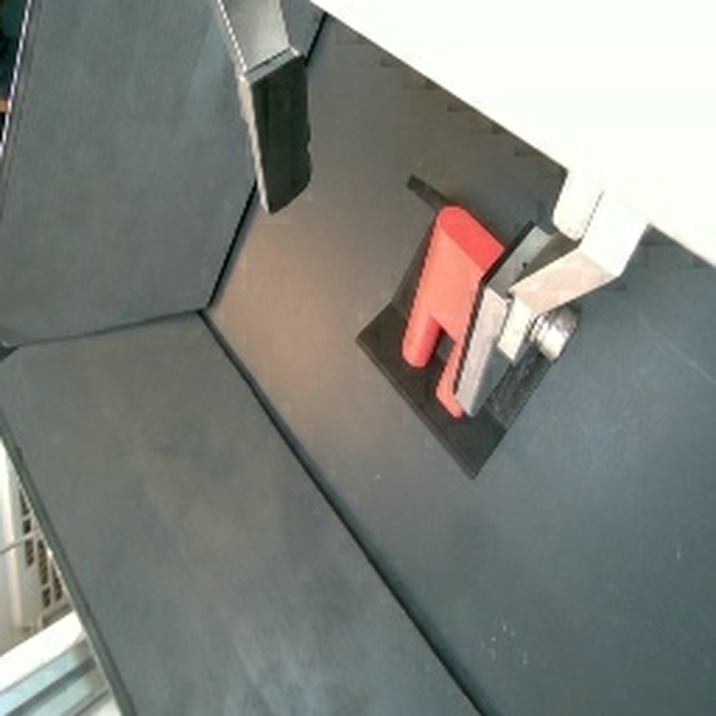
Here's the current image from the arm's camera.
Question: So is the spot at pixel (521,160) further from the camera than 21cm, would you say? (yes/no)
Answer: yes

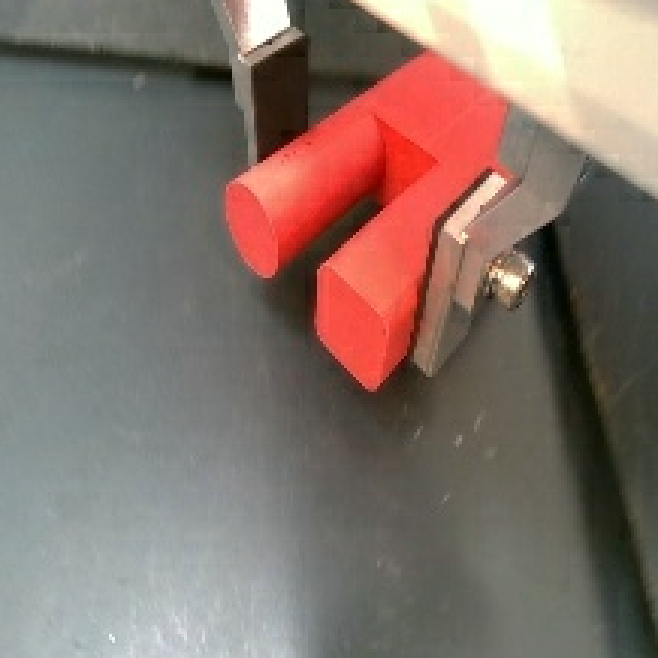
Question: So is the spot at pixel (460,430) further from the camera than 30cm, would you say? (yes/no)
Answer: no

